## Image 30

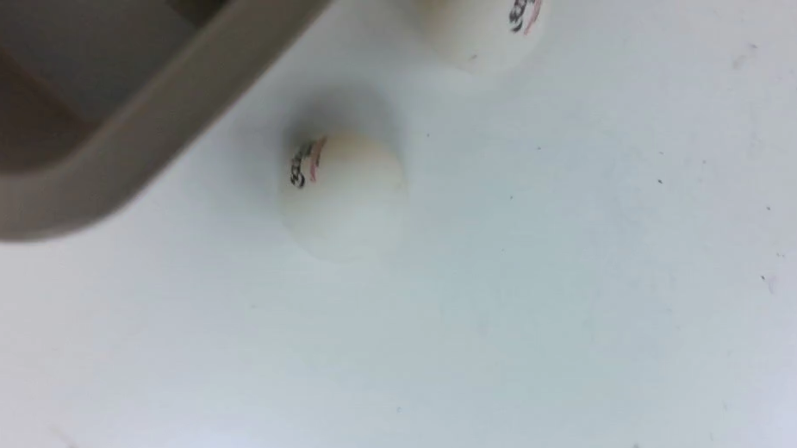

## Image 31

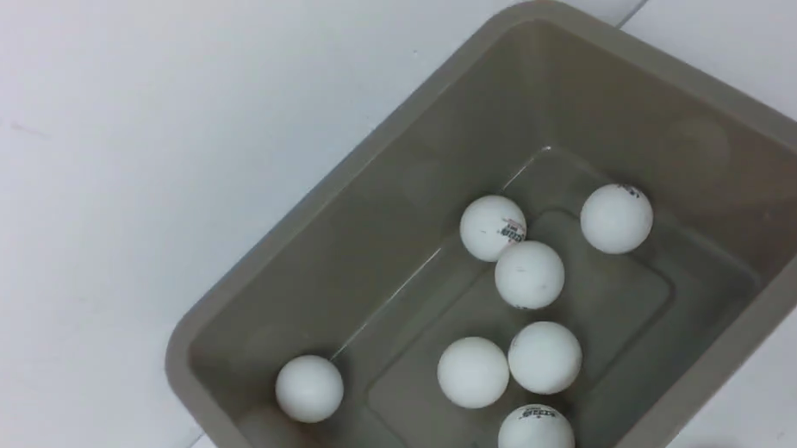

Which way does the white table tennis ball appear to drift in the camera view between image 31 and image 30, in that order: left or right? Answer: left
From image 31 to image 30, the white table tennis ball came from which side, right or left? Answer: right
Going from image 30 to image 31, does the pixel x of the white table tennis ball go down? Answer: no
